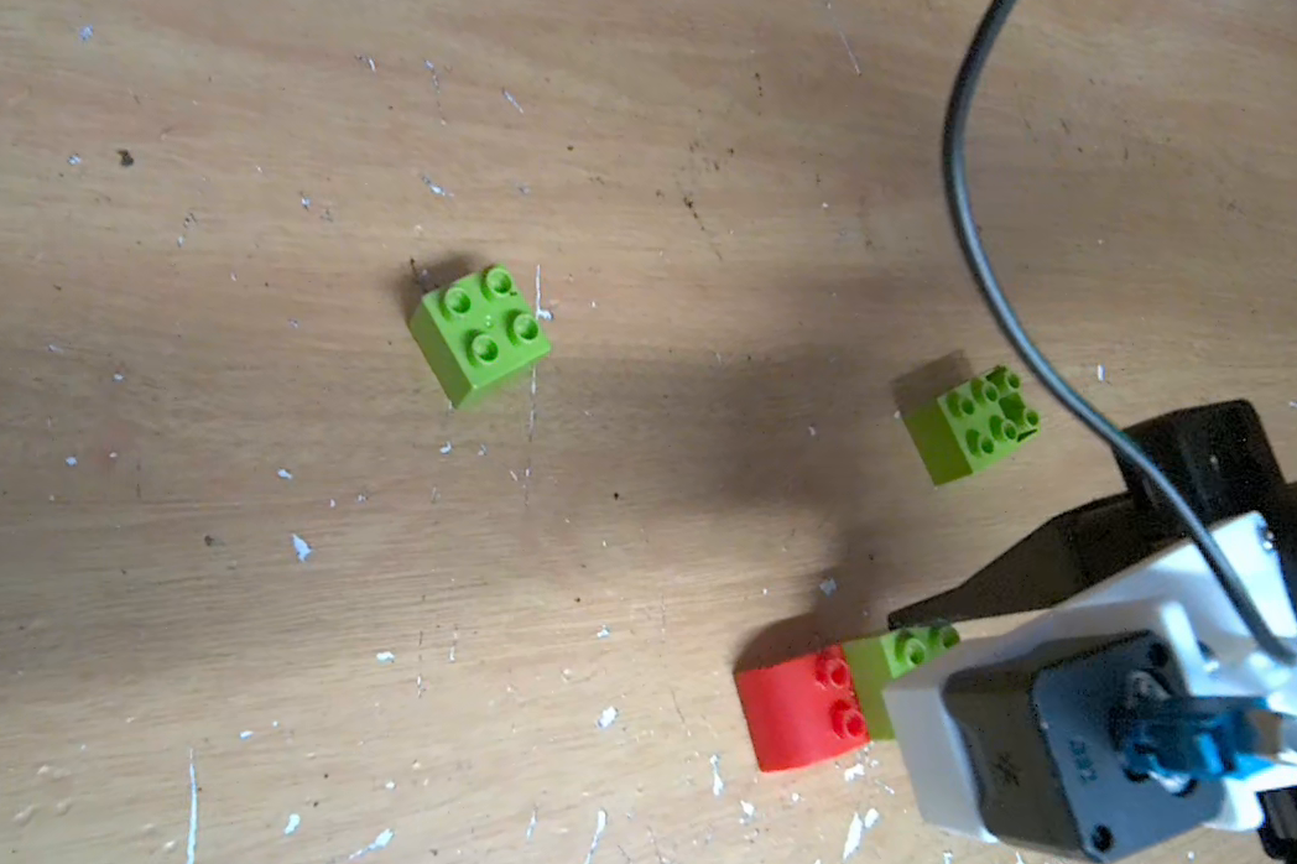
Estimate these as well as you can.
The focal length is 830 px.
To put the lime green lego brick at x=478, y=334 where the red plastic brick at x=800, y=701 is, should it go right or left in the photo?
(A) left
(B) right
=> B
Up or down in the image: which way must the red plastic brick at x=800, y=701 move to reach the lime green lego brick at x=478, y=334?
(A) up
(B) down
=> A
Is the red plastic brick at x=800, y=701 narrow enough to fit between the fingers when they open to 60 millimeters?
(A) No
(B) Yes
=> B
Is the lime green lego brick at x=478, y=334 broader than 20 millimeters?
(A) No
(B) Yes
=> B
